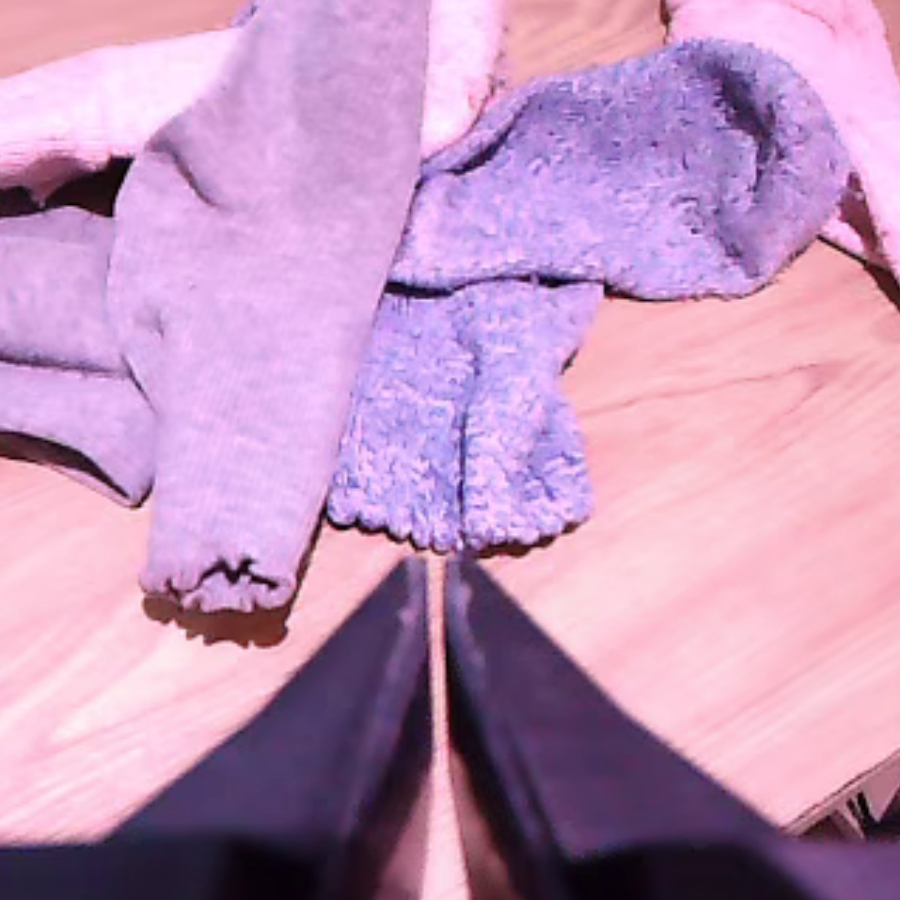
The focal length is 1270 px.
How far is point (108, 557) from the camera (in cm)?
32.4
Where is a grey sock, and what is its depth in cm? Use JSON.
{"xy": [263, 204], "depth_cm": 35.3}
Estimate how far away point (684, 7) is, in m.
0.472
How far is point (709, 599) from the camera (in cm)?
32.6
